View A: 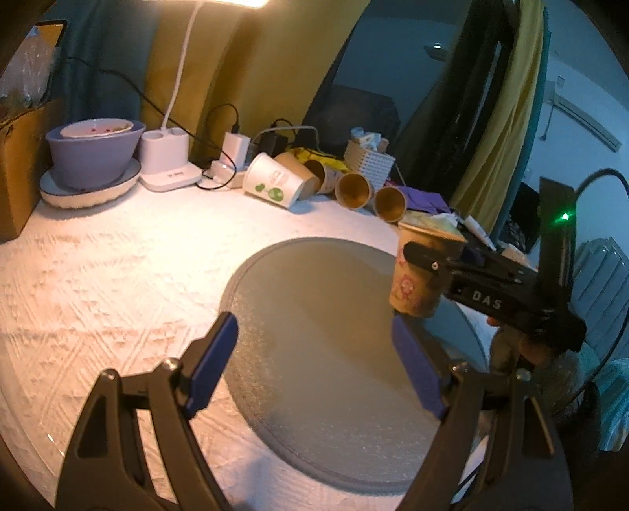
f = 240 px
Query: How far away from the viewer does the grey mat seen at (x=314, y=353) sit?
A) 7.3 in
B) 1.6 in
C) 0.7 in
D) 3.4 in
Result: A
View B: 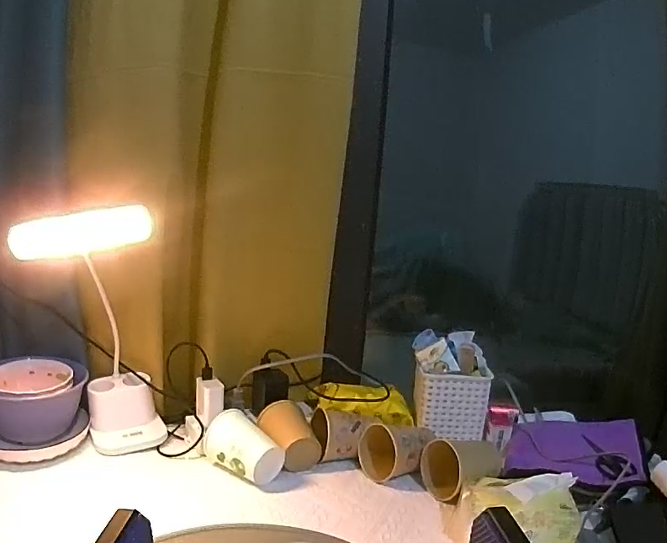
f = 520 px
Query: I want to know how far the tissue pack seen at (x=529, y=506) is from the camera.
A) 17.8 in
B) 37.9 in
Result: A
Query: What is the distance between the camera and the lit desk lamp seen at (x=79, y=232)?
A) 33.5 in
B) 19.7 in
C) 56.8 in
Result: B
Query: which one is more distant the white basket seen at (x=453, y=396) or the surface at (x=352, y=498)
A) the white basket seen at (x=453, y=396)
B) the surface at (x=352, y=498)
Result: A
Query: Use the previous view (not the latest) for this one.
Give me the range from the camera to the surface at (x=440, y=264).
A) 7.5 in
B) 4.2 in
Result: A
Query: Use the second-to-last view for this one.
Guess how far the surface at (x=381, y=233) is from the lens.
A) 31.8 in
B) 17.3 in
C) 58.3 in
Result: B
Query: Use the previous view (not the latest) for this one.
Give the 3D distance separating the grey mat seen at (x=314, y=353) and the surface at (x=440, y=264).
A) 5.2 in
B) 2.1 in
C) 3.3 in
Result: A
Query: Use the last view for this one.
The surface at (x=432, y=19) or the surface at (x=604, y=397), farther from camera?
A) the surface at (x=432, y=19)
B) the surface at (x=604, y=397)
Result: B
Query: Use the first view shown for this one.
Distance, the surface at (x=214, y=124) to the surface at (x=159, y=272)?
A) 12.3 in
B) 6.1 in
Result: A
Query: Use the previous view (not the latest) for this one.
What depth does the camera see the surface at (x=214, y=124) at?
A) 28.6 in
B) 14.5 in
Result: B
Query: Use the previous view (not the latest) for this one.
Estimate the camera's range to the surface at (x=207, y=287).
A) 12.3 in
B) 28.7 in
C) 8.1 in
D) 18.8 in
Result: C
